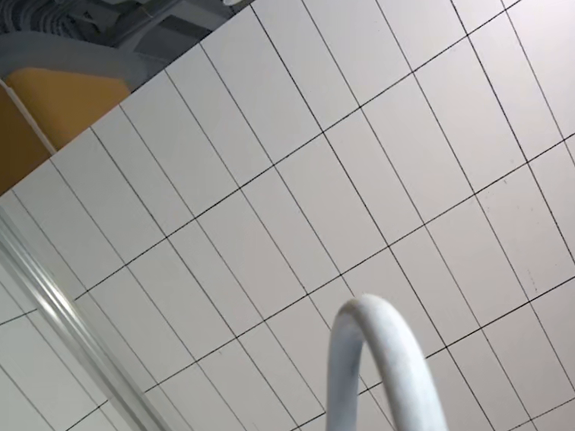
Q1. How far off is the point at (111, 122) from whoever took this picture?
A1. 80.7 cm.

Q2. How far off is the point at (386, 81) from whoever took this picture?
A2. 68.0 cm.

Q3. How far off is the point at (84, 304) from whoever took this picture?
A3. 87.5 cm.

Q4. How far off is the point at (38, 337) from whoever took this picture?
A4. 84.9 cm.

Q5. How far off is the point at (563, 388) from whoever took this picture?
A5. 66.0 cm.

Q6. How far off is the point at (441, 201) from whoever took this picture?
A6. 68.0 cm.

